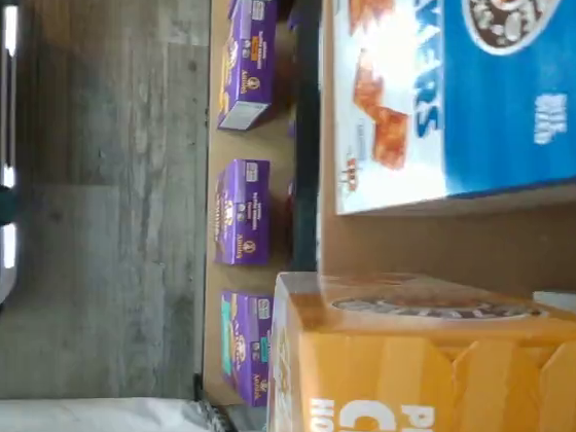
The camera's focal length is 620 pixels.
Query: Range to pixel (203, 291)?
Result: Maybe 105.6 cm.
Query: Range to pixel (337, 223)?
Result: Maybe 35.9 cm.
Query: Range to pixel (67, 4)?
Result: Maybe 103.7 cm.
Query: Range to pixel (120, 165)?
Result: Maybe 103.9 cm.
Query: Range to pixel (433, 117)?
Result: Maybe 23.8 cm.
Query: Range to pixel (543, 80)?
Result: Maybe 17.6 cm.
